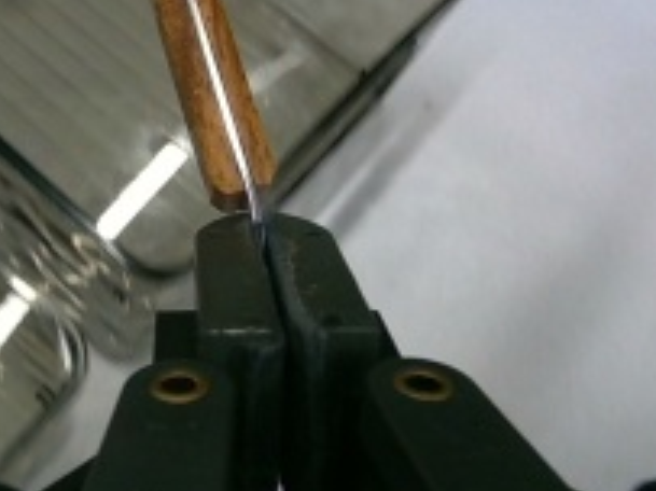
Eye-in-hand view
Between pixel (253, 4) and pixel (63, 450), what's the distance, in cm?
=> 18.1
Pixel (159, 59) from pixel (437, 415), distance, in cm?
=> 21.1
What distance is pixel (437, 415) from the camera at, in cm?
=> 6.9
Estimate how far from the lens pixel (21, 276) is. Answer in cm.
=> 19.8
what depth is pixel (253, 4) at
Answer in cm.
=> 27.4
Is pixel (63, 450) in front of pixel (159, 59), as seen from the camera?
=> Yep.
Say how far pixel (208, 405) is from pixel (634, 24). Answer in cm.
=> 33.4
